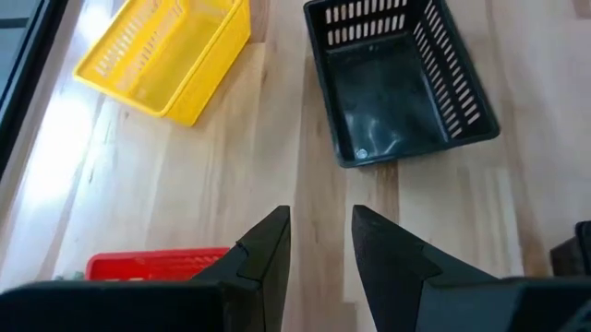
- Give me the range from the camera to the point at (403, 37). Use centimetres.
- ~29.7 centimetres
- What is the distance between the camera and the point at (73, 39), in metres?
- ~0.372 metres
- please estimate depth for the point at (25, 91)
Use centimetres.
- ~34.5 centimetres
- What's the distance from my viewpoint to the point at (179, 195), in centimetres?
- ~28.4 centimetres
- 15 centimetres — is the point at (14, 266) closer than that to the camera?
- Nope
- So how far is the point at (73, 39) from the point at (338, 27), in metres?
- ~0.334 metres
